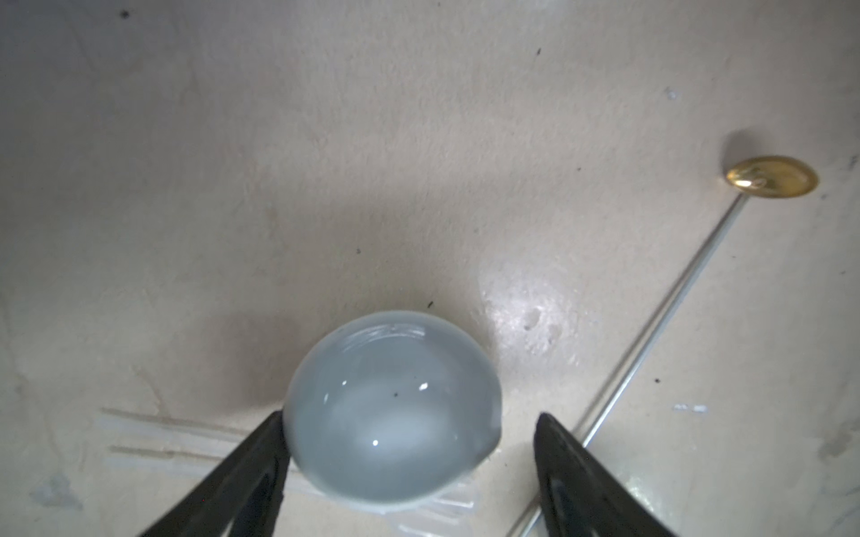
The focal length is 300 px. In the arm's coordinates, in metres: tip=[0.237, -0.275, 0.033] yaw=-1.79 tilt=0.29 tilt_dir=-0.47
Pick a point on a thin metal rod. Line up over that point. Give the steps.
Thin metal rod: at (703, 256)
Going straight down, the gripper lands at: (410, 433)
Gap right in the picture ~ 0.110 m
Gap up in the picture ~ 0.048 m
Picture right, in the arm's axes = (cos(yaw), sin(yaw)) = (cos(-1.79), sin(-1.79)) = (-0.217, -0.976)
Picture up, in the arm's axes = (-sin(yaw), cos(yaw)) = (0.976, -0.217)
Move = gap right * picture right + gap up * picture up = 0.110 * (-0.217, -0.976) + 0.048 * (0.976, -0.217) = (0.023, -0.118) m
Target = tip + move = (0.237, -0.275) + (0.023, -0.118) = (0.260, -0.393) m
Distance to move = sqrt(0.023**2 + (-0.118)**2) = 0.120 m
Already lined up (within 0.02 m)? 0.120 >= 0.02, so no
